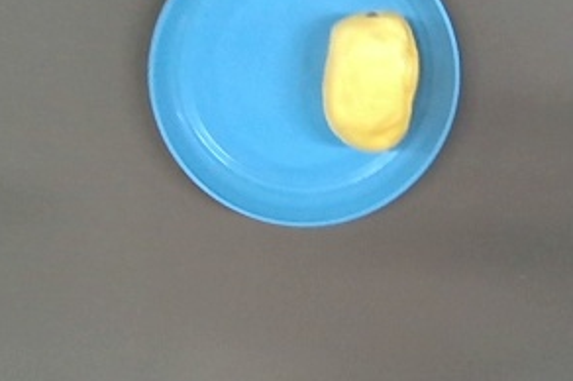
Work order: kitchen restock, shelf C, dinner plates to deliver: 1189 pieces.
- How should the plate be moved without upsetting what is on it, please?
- Please keep it level and move it slowly so that the item on it doesn't roll off.
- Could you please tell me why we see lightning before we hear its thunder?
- Light travels much faster through air than sound does, so the flash reaches us first.
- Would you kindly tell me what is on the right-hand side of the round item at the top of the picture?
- It is a yellow, rounded oblong object that looks like a piece of fruit or a vegetable.
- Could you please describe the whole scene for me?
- A round blue plate sits on a plain grey surface, partly cut off by the top of the picture. A yellow, rounded oblong object rests on it, towards the right side. The rest of the surface is empty.
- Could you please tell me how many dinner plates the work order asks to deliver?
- 1189 pieces
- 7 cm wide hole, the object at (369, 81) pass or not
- yes
